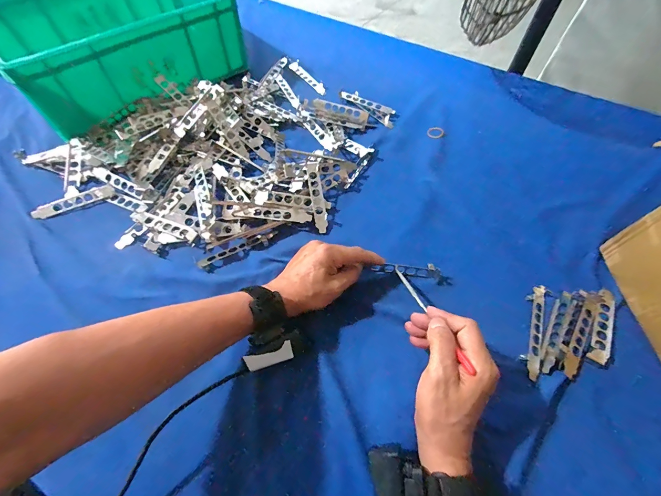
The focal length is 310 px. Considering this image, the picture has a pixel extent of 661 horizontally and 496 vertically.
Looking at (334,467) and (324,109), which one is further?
(324,109)

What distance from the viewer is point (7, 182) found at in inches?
20.43

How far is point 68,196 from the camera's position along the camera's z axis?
0.494 m

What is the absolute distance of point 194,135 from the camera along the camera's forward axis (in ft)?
1.800

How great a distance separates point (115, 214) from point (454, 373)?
521 millimetres

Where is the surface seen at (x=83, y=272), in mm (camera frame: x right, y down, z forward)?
(-355, 36, 440)

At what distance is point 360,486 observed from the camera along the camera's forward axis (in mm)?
303

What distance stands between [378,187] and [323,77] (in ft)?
1.130

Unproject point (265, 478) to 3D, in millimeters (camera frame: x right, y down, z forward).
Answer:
(-67, 238, 315)

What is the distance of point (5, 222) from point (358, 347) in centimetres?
57.5

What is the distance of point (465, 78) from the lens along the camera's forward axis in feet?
2.277

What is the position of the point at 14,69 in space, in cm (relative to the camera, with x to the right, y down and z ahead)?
(-46.0, -26.1, 44.5)

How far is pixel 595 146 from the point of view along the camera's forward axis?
597 millimetres

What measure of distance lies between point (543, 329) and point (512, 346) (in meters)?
0.053

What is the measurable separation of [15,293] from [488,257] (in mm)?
670

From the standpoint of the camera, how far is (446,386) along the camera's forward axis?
10.57 inches

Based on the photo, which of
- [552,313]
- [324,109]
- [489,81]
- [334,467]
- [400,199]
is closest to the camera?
[334,467]

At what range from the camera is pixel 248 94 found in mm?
594

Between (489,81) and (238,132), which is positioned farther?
(489,81)

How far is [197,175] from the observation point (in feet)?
1.665

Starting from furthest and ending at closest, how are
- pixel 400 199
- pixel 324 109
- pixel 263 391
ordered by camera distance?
pixel 324 109
pixel 400 199
pixel 263 391

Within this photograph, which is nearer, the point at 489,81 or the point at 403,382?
the point at 403,382

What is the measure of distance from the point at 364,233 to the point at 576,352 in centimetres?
30.5
